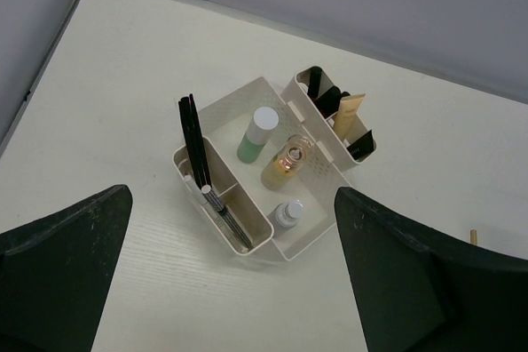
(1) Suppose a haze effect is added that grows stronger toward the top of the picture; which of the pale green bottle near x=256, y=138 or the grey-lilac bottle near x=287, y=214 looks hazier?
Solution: the pale green bottle
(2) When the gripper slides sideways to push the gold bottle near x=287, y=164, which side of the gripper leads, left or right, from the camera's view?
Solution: right
